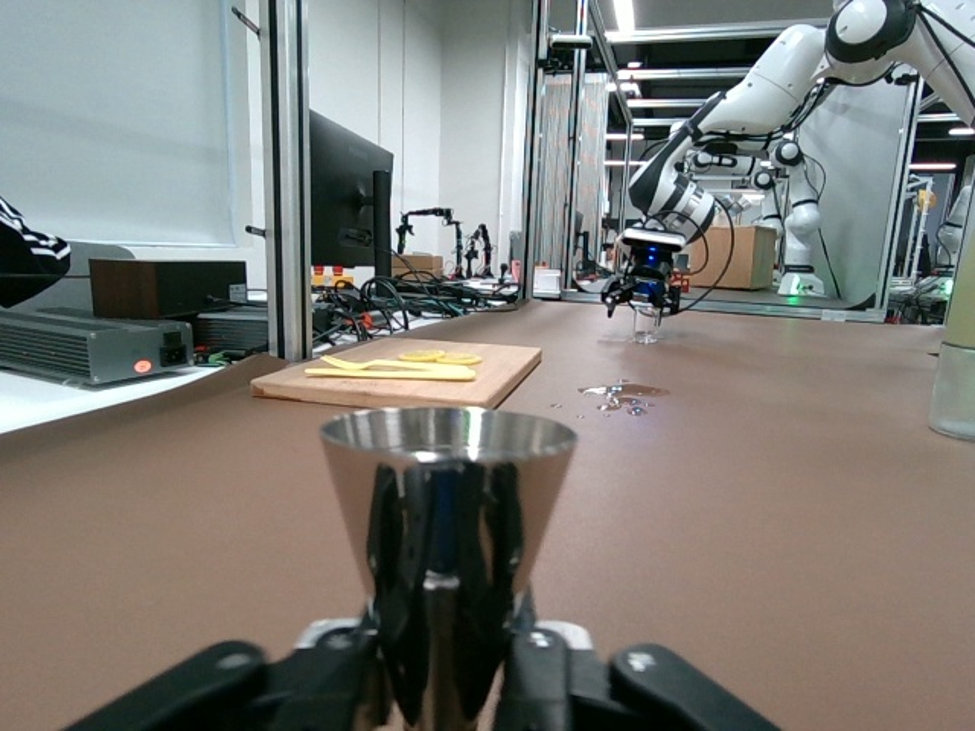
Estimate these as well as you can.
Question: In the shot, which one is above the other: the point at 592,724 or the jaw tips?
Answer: The jaw tips appear above the point at 592,724 in the shot.

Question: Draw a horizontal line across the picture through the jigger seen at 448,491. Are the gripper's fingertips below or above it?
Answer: The gripper's fingertips appear below the jigger seen at 448,491 in the picture.

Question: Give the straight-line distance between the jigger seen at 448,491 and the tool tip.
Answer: The gap is 8.1 cm.

